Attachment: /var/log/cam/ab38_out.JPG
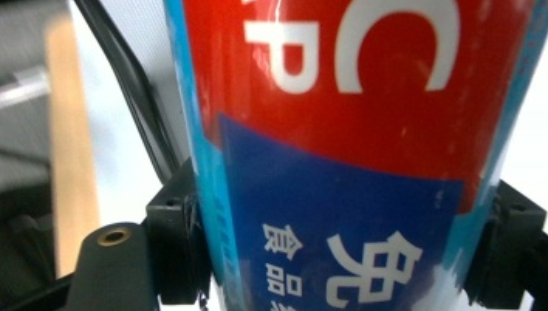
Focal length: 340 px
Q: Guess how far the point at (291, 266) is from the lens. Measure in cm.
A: Maybe 6.1 cm.
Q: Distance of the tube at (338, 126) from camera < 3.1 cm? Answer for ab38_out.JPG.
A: no
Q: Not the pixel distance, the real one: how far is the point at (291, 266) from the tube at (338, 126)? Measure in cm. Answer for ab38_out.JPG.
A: Roughly 2.9 cm.
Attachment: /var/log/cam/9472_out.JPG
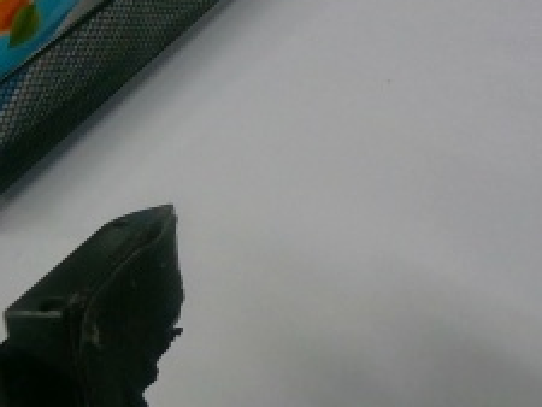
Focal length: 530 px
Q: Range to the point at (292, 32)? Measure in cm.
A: Somewhere near 36.8 cm.
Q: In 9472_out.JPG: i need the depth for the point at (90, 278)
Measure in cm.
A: 7.3 cm.
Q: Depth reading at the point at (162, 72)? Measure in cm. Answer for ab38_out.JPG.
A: It's roughly 38.3 cm from the lens.
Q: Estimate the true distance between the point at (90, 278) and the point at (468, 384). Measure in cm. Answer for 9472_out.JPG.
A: Somewhere around 16.8 cm.
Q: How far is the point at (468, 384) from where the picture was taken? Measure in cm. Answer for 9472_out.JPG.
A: I'd estimate 19.4 cm.
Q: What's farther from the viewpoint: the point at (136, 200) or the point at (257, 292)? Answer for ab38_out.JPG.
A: It would be the point at (136, 200).
